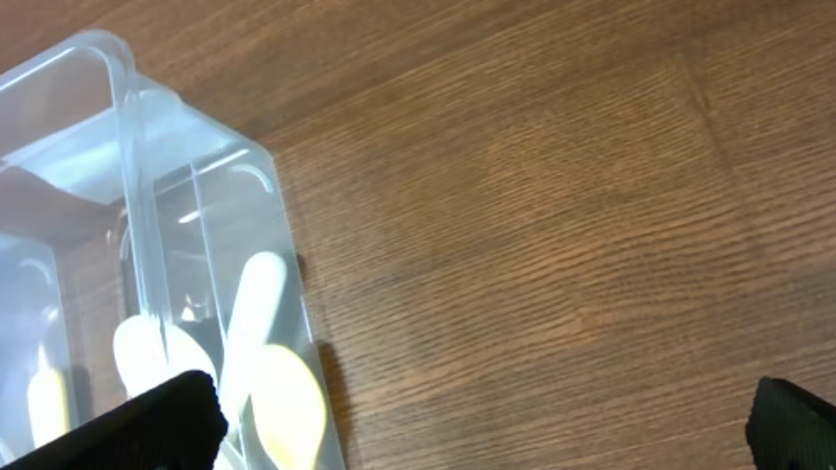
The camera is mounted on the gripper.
- sideways alignment to the pale yellow utensil seen at <284, 388>: Left 87 mm
- forward distance from fingertips along the tool axis to the pale yellow utensil seen at <284, 388>: 108 mm
